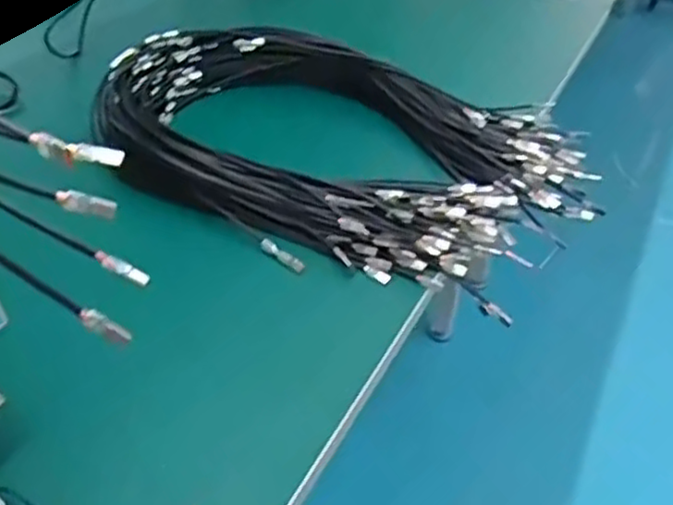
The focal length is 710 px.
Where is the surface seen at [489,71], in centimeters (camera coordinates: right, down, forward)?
(27.6, -32.6, 128.5)

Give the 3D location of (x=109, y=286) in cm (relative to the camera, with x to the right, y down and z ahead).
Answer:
(-18.5, 2.8, 58.2)

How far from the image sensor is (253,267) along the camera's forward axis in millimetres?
609

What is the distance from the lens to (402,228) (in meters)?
0.627

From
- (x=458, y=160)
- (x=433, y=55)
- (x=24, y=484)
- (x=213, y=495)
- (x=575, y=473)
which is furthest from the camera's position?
(x=575, y=473)

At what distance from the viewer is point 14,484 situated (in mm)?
505

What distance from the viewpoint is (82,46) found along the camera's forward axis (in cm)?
94.3

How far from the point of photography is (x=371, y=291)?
60.8 cm

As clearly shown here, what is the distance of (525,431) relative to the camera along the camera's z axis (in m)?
1.992

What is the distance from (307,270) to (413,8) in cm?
82.5

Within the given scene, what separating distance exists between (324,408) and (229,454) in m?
0.088

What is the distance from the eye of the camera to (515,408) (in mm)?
1986

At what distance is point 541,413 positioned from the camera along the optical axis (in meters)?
2.007

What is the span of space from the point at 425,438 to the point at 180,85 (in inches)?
48.73

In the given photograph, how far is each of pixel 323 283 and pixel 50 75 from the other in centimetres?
49.5

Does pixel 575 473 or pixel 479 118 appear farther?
pixel 575 473

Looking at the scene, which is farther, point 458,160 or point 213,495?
point 458,160

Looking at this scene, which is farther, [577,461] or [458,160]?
[577,461]

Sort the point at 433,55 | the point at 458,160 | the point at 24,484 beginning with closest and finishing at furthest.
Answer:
1. the point at 24,484
2. the point at 458,160
3. the point at 433,55

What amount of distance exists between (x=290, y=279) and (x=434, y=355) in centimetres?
115.4

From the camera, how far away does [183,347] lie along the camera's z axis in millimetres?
596

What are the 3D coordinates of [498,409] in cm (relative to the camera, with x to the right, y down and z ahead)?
(44.8, 43.3, 196.8)

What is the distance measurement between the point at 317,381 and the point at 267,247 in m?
0.124
